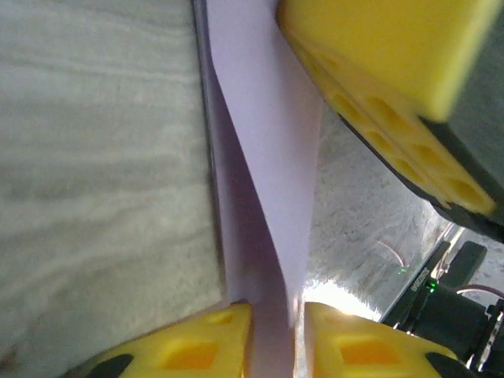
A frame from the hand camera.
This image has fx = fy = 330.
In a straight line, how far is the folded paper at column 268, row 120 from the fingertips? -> 5.5 centimetres
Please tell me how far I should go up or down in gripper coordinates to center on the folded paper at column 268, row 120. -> 5.4 centimetres up
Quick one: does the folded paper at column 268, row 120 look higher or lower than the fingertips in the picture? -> higher
